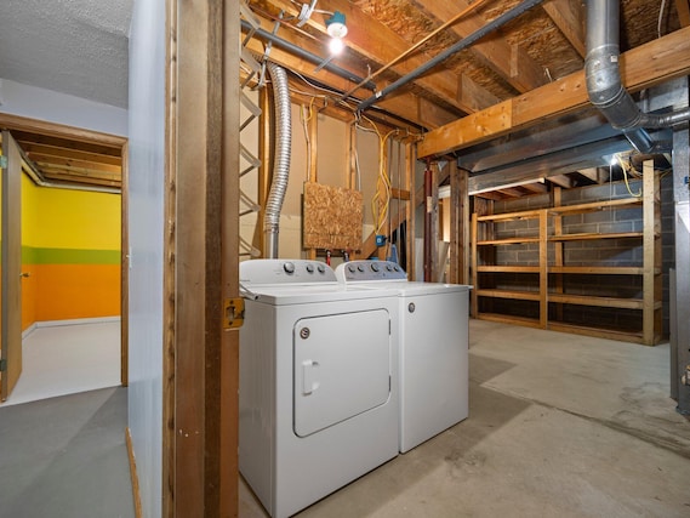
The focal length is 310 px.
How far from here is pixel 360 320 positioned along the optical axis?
146 centimetres

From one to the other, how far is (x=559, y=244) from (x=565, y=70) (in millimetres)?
2902

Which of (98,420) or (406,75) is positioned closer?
(98,420)

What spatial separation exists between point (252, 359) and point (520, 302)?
18.2 feet

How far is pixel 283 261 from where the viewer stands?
1892mm

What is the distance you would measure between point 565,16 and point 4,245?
170 inches

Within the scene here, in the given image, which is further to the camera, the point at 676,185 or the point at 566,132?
the point at 566,132

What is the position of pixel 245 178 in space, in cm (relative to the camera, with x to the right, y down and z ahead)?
(-78, -63, 240)

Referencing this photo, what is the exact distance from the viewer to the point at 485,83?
3.22 meters

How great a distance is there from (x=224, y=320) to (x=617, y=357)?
4230 millimetres

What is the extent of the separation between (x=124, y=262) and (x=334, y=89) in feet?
7.73

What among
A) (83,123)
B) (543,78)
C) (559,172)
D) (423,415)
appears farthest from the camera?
(559,172)

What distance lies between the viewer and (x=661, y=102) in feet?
8.59

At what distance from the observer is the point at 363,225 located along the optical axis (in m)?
3.16

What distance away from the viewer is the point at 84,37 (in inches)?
67.3

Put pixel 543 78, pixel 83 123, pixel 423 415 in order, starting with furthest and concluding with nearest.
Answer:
pixel 543 78 > pixel 83 123 > pixel 423 415

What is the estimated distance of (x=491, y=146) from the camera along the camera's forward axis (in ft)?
13.1

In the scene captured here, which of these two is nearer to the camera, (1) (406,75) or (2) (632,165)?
(1) (406,75)

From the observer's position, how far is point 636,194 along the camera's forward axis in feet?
14.3

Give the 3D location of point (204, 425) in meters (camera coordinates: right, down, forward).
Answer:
(-0.32, 0.38, 0.69)

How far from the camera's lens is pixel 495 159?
4062mm

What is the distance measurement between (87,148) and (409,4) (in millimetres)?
3124

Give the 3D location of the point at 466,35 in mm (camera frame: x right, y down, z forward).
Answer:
(854, -1584, 2260)
